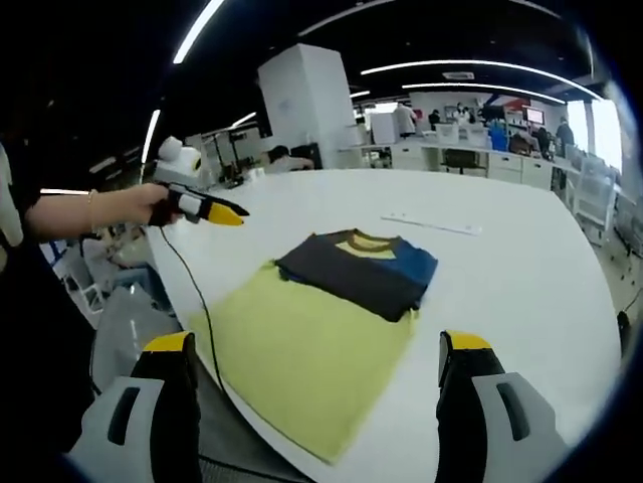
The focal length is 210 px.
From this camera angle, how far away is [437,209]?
1.893 feet

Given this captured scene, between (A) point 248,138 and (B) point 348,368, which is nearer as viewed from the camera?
(B) point 348,368

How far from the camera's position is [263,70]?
8.584 ft

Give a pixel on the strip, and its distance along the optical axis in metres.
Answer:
[437,223], 0.507 metres

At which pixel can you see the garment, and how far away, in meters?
(357, 267), 0.422 meters

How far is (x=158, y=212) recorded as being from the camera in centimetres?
27.9

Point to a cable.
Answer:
(209, 321)

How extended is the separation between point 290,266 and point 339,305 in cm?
16.2

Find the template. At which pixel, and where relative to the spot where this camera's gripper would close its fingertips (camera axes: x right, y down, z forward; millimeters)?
[301, 353], offset (-34, 105, 150)

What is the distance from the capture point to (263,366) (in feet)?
0.873

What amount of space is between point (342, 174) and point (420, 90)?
20.458 feet

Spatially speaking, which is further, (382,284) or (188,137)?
(188,137)

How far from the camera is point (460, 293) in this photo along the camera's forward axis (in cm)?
29.9

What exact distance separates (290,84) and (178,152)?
3162mm

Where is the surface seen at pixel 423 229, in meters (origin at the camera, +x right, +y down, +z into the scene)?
(0.271, -0.031, 0.498)

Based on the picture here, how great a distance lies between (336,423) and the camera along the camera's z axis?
17.8 centimetres

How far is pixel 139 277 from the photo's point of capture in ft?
4.405

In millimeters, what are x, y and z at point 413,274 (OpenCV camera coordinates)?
(176, 59, 360)

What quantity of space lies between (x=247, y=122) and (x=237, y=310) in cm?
611.7

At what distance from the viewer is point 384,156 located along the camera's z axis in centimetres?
342.3

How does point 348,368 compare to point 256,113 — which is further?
point 256,113
